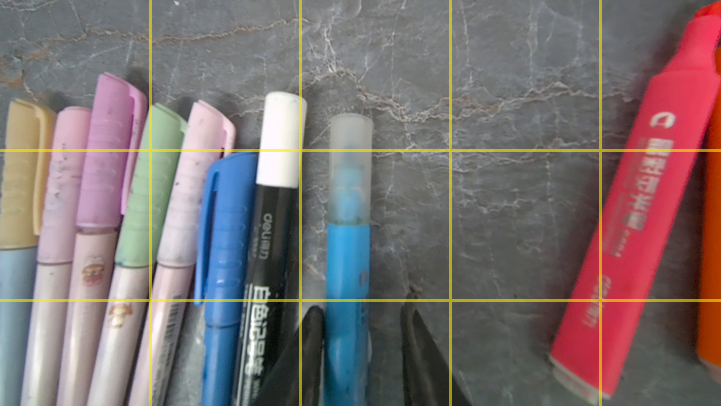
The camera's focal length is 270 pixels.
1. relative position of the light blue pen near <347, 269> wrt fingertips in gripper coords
left 3 millimetres, up 21 millimetres, forward 2 millimetres
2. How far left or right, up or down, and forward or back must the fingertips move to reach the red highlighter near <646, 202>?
right 87 millimetres, up 42 millimetres, forward 5 millimetres
